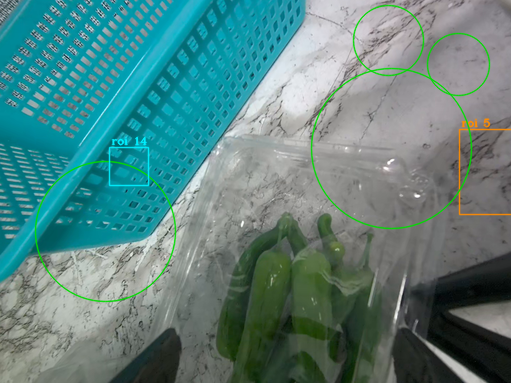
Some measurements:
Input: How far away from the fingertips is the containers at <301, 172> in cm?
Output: 12.2
